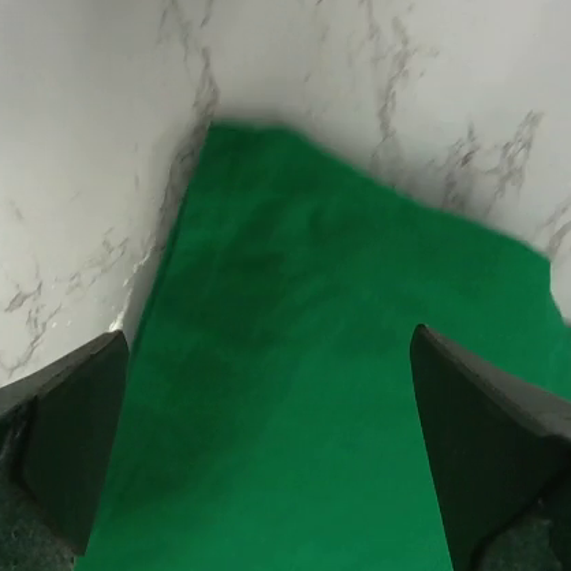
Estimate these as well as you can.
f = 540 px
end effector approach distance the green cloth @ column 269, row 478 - 2.8 centimetres.
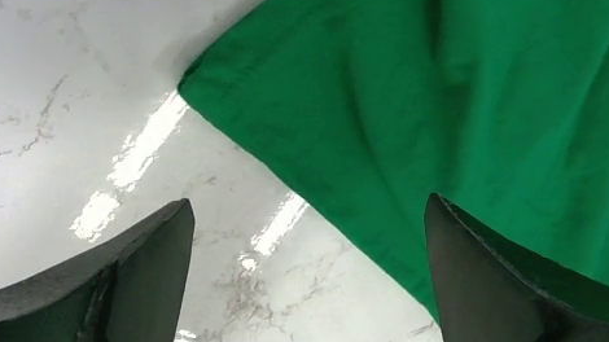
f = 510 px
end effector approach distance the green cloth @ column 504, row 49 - 10.2 centimetres.
